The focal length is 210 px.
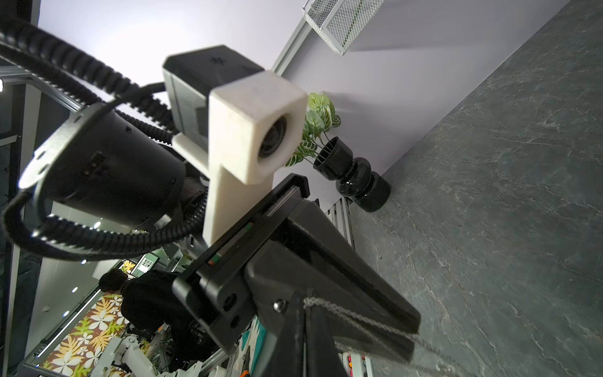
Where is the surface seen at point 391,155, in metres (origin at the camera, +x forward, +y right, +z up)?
(0.614, 0.260, 0.089)

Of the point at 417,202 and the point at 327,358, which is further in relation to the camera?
the point at 417,202

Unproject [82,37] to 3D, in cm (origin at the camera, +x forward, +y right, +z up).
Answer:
(53.4, -55.5, 35.7)

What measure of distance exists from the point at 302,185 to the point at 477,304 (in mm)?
273

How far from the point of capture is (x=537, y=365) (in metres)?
0.20

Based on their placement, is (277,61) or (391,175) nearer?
(277,61)

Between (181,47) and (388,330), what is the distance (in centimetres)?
67.4

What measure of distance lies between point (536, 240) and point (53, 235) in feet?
1.38

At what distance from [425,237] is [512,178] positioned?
146mm

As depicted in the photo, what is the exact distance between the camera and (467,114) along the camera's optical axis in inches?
17.78

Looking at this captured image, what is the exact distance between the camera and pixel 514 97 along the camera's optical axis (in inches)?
14.99

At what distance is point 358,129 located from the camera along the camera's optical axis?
591mm

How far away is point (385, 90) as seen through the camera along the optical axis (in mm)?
541

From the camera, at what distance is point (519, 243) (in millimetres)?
262

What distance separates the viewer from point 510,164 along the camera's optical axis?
32.1cm

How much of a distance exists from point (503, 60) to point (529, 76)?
5.86 inches

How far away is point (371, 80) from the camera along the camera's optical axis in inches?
20.99

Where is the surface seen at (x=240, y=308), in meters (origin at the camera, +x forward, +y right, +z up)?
(0.083, -0.023, -0.043)

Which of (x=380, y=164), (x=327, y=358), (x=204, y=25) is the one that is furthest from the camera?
(x=380, y=164)

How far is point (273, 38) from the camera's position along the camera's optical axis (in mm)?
503

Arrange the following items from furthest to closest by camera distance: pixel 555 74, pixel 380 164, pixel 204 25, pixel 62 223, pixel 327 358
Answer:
pixel 380 164, pixel 204 25, pixel 555 74, pixel 62 223, pixel 327 358

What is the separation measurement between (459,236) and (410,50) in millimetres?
410
